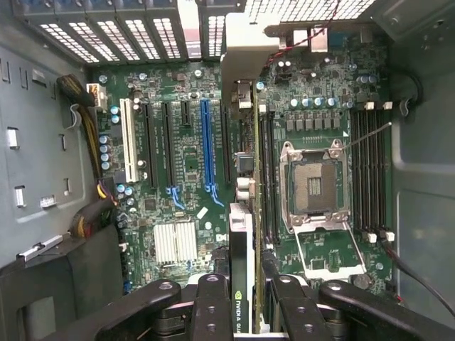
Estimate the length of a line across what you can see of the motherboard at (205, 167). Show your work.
Real span ≈ 31.5 cm
Opposite edges: (103, 170), (389, 162)
Span in pixels = √((389 - 103)² + (170 - 162)²) = 286 px
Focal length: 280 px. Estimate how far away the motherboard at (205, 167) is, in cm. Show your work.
Distance = focal length × real span / span in pixels = 280 × 31.5 / 286 = 30.8 cm
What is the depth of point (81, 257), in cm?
20.6
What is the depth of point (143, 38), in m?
0.231
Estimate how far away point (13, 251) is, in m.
0.171
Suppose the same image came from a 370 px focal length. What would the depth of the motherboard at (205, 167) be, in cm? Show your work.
Distance = focal length × real span / span in pixels = 370 × 31.5 / 286 = 40.8 cm
